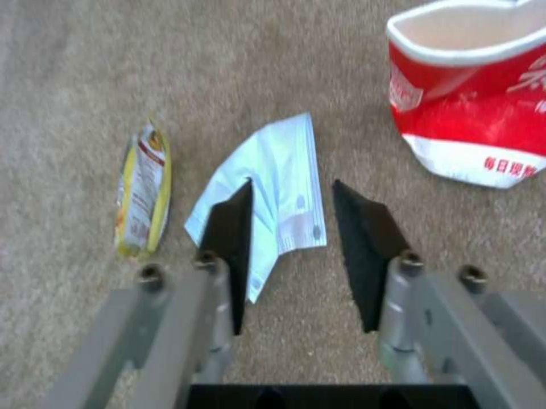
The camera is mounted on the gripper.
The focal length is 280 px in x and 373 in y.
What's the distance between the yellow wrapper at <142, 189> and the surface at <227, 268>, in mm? 177 millimeters
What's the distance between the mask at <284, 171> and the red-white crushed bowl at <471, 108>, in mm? 143 millimeters
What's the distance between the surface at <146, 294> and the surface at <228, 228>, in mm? 31 millimeters
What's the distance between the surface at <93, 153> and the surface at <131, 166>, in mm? 122 millimeters
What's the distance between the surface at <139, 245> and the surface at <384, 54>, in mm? 253 millimeters
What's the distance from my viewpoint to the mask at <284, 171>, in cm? 23.9 centimeters
